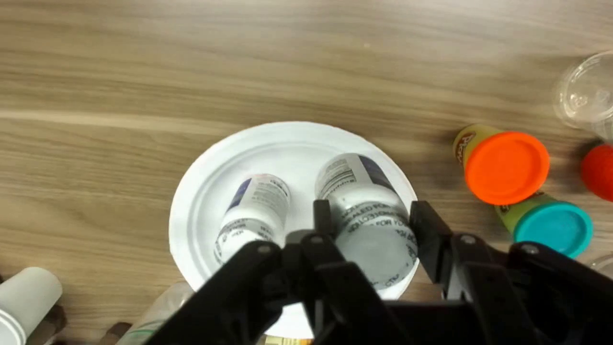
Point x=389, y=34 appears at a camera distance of 10 inches.
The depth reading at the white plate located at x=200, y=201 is 12 inches.
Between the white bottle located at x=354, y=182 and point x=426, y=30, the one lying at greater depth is point x=426, y=30.
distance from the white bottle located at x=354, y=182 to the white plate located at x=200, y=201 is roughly 7 inches
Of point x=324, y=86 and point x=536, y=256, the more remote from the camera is point x=324, y=86.
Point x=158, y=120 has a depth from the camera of 11 inches.
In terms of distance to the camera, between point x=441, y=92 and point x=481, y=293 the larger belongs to point x=441, y=92.
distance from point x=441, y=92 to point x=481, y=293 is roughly 8 inches
